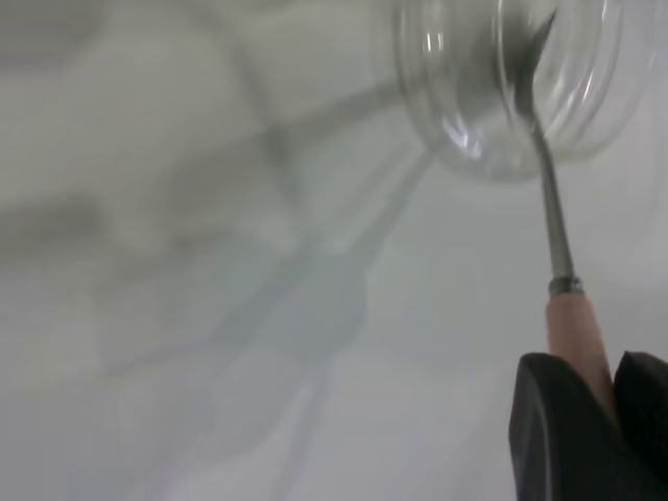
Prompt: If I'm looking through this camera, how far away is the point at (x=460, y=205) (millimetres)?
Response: 196 mm

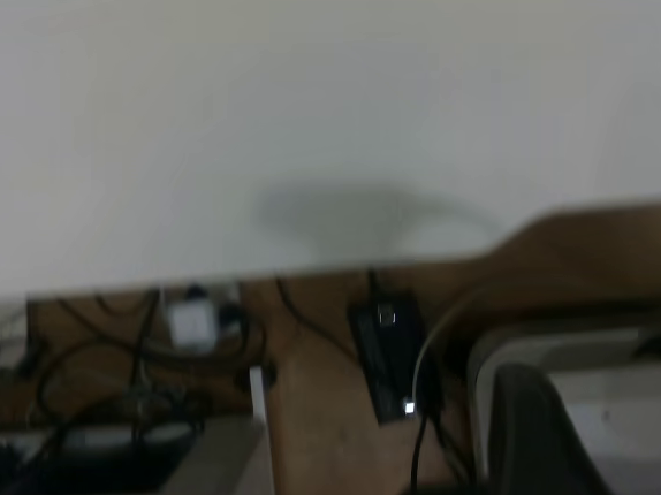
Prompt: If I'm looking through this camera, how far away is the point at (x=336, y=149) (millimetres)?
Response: 447 mm

